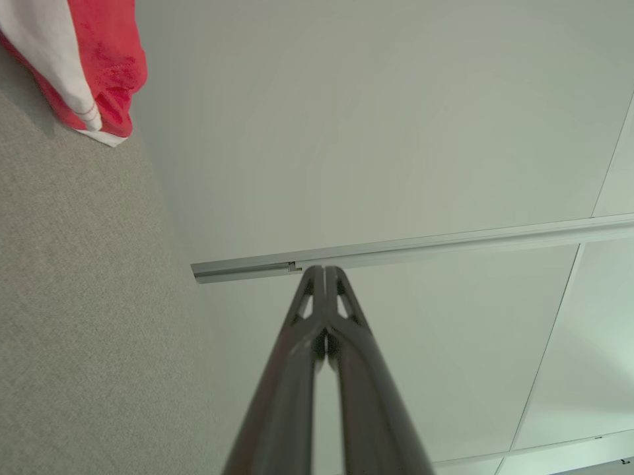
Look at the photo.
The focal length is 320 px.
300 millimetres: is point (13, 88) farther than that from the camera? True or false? false
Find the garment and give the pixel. (100, 72)
